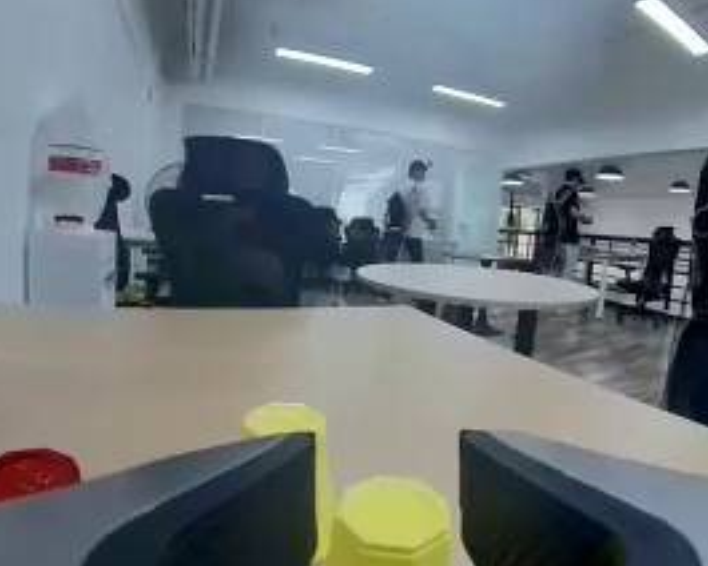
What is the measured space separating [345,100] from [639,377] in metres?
4.789

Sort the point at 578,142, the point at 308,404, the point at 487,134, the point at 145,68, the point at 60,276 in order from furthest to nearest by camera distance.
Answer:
1. the point at 487,134
2. the point at 578,142
3. the point at 145,68
4. the point at 60,276
5. the point at 308,404

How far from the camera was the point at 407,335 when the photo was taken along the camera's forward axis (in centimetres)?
71.3

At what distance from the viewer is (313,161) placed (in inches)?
207.88

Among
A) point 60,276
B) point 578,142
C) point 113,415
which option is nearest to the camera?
point 113,415

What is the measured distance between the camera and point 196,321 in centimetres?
70.9

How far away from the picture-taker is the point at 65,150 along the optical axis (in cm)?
128.1

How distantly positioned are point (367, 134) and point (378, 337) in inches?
203.21

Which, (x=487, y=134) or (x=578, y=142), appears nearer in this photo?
(x=578, y=142)

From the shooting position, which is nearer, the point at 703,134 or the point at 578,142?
the point at 703,134

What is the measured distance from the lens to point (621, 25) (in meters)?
3.688

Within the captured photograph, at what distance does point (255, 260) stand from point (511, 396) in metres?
0.891

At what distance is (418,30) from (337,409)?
562.1 centimetres

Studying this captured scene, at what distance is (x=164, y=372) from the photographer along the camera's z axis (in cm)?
47.7

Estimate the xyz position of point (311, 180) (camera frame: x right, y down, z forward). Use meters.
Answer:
(-0.592, -1.376, 5.323)

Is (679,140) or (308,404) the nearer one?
(308,404)

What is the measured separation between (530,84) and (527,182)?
1623 mm

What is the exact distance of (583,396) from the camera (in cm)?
44.9

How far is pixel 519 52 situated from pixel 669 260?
3582 millimetres

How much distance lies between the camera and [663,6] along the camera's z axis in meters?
2.168

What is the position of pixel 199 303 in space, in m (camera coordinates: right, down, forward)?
(-0.491, 0.068, 1.265)

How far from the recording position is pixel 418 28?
4.644 meters

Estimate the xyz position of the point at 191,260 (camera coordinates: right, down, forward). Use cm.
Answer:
(-49.4, -6.3, 119.9)
